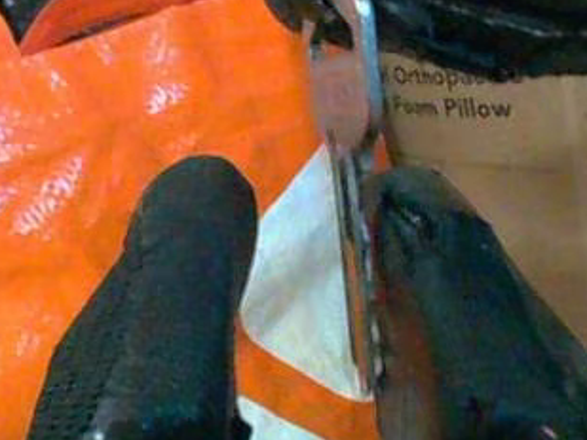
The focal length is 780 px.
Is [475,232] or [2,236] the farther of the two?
[2,236]

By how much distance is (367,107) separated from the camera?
8.2cm

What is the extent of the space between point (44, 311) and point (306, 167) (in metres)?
0.126

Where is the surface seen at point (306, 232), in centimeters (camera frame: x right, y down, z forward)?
(0.5, 0.5, 33.2)

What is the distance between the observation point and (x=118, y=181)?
269 millimetres

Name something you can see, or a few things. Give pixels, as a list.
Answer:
- silver key (348,165)

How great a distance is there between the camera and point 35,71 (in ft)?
0.837

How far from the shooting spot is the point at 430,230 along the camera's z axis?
0.275 ft

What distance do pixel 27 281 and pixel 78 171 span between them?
4.0 centimetres

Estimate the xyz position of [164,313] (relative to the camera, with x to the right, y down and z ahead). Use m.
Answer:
(-0.011, 0.008, 0.067)

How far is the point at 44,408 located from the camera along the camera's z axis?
62 millimetres

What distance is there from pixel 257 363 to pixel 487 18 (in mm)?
249

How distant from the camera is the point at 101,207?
0.869ft

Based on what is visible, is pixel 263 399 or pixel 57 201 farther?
pixel 263 399

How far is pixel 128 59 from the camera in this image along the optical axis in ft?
0.899

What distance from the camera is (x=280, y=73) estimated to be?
0.317 m

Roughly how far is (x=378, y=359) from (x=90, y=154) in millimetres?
189

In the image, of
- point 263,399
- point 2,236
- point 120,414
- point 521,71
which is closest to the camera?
point 120,414
